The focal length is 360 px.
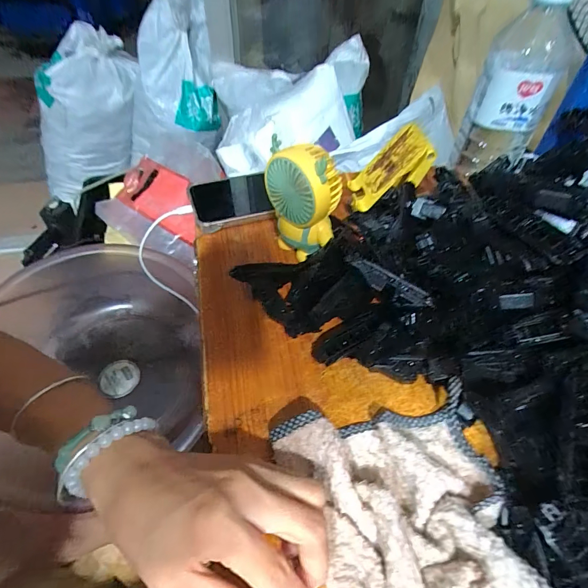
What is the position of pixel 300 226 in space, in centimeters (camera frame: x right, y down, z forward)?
(0.6, -6.1, 33.1)

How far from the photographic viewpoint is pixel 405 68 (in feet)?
5.695

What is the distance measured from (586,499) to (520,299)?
4.95 inches

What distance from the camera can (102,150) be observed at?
1.106 m

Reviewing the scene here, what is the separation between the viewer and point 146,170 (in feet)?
2.991

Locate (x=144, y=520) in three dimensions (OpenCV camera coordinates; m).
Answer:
(-0.073, 0.111, 0.178)

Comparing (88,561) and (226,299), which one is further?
(88,561)

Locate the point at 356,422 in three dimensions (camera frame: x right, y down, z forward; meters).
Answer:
(0.045, 0.092, 0.261)

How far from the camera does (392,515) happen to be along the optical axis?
195 mm

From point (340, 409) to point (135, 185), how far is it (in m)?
0.850

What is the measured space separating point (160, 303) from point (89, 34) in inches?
35.68

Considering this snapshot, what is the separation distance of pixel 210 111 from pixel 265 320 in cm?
88.3

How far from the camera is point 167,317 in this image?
0.652 meters

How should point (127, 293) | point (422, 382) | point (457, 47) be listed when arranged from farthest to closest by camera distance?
1. point (457, 47)
2. point (127, 293)
3. point (422, 382)

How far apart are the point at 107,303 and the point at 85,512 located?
13.08 inches

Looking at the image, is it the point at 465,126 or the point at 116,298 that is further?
the point at 116,298

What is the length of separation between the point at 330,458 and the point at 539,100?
360mm

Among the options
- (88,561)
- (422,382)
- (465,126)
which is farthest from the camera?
(88,561)

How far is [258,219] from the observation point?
403mm

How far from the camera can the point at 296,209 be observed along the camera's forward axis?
0.328m

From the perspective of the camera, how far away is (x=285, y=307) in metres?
0.319

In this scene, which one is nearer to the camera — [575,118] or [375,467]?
[375,467]

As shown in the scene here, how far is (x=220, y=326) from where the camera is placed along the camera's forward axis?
1.030 feet
